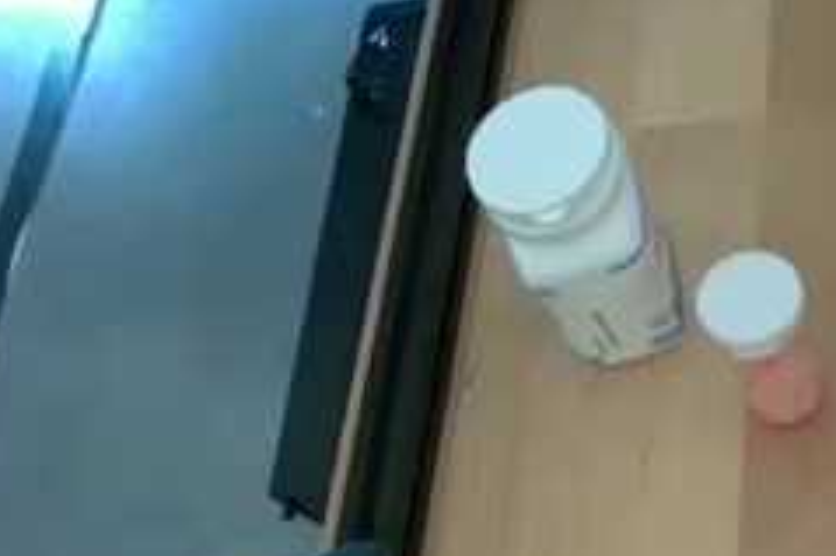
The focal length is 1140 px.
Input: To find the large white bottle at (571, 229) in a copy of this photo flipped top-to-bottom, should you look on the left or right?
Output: right
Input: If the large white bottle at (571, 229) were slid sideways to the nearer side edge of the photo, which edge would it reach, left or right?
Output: right
